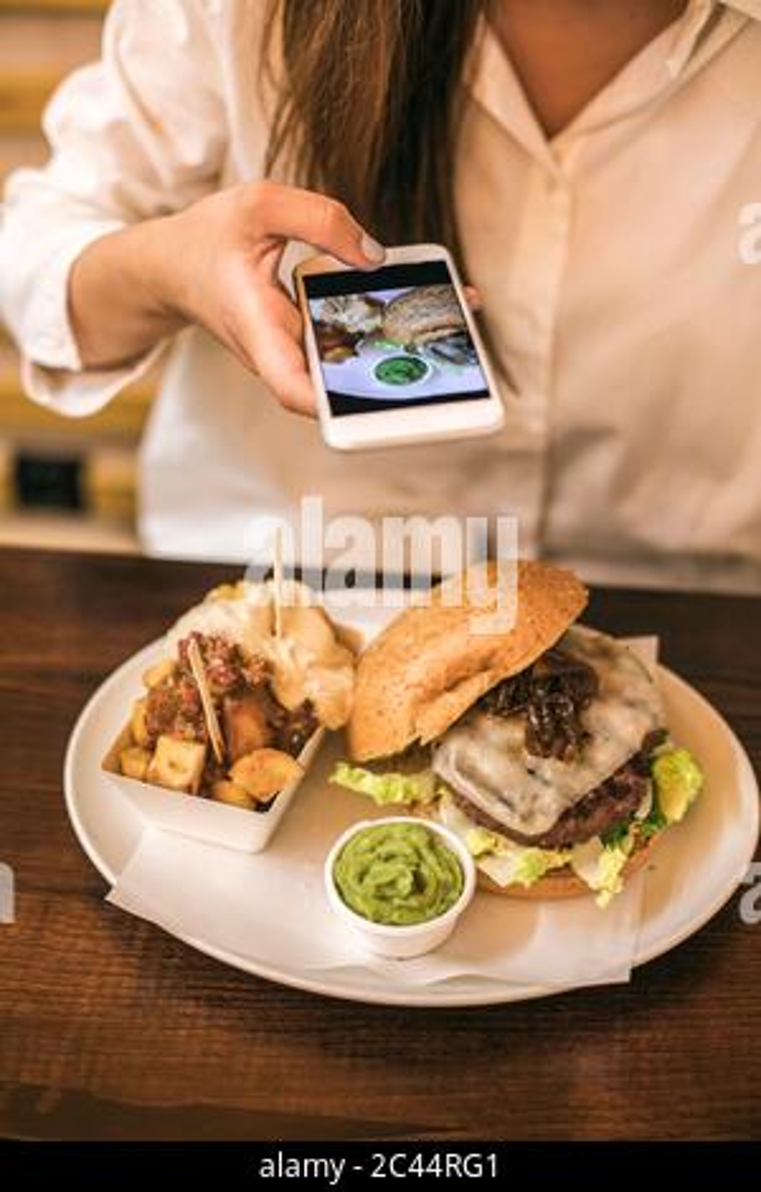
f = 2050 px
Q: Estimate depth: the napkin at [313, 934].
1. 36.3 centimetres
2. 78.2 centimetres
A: 2
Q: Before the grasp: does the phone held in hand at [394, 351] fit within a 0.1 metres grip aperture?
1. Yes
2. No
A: 1
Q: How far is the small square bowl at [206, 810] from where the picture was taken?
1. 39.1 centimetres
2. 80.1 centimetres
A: 2
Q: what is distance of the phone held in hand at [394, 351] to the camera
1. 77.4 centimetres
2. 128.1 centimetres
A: 1
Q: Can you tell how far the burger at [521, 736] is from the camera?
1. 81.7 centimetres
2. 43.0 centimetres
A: 1
